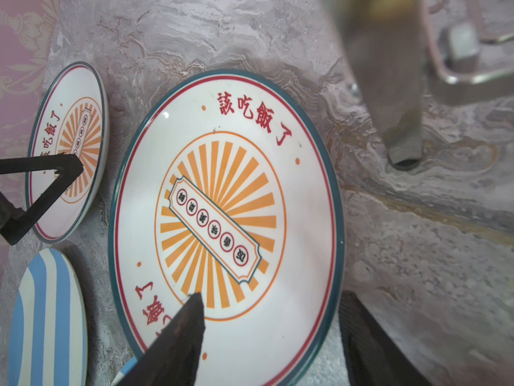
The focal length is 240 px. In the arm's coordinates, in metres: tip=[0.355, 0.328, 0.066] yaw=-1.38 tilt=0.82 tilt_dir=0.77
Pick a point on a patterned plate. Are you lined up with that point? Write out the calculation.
Patterned plate: pixel (228, 225)
Spot straight below the gripper: (302, 284)
Gap right in the picture ≈ -0.059 m
Gap up in the picture ≈ 0.029 m
Picture right, in the arm's axes = (cos(yaw), sin(yaw)) = (cos(-1.38), sin(-1.38)) = (0.190, -0.982)
Picture up, in the arm's axes = (-sin(yaw), cos(yaw)) = (0.982, 0.190)
Move = gap right * picture right + gap up * picture up = -0.059 * (0.190, -0.982) + 0.029 * (0.982, 0.190) = (0.017, 0.063) m
New position = tip + move = (0.355, 0.328) + (0.017, 0.063) = (0.372, 0.391) m
Distance to move = sqrt(0.017^2 + 0.063^2) = 0.065 m
Lined up (within 0.02 m)? 0.065 >= 0.02, so no
